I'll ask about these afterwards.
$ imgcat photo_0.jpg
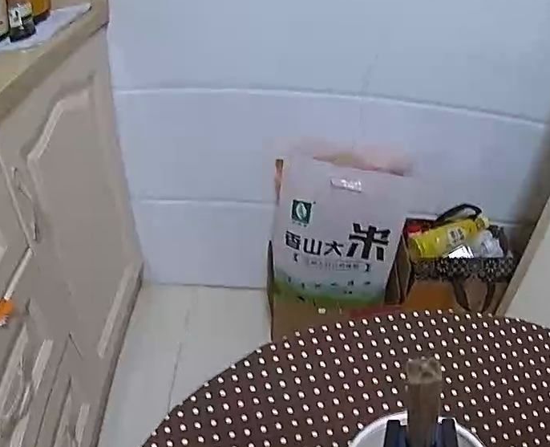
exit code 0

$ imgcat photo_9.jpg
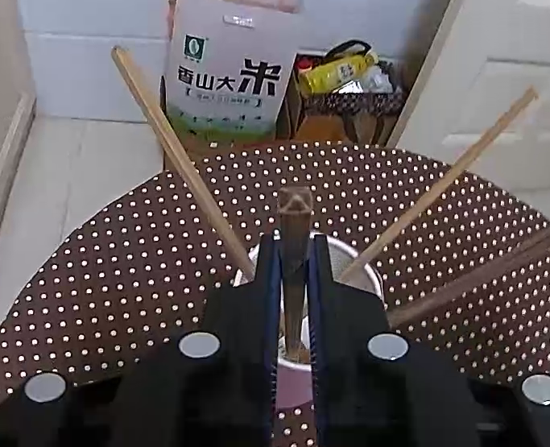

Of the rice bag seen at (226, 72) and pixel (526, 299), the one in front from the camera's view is pixel (526, 299).
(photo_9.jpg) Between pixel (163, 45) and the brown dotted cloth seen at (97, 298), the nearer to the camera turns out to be the brown dotted cloth seen at (97, 298).
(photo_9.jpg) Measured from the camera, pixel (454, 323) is 35 cm away.
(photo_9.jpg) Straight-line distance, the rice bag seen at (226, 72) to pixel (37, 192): 55 cm.
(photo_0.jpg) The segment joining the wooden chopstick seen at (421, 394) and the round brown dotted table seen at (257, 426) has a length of 22 cm.
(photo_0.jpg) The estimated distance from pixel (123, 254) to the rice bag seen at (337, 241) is 51 cm.
